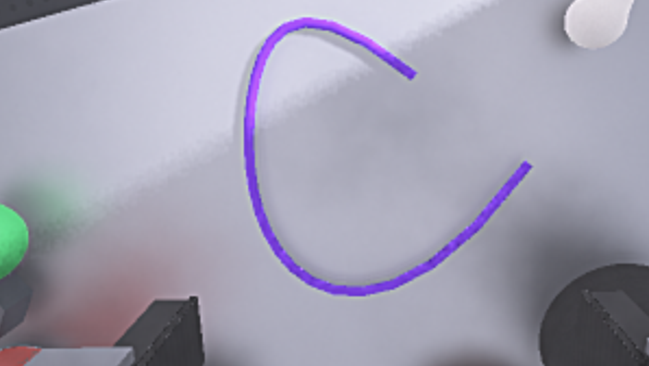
For the tool to point directly at the bulb, does it move up or down in the camera picture?
up
What vertical correction in the tool frame aligns the tool tip with the spot at (27, 175) in cm?
1.0cm up
Side of the bulb with respect to the end effector: left or right?
right
Which way must you shift to be aligned with the spot at (27, 175): left or right?
left
How far from the camera would you say the bulb is in cm?
approx. 16.8cm
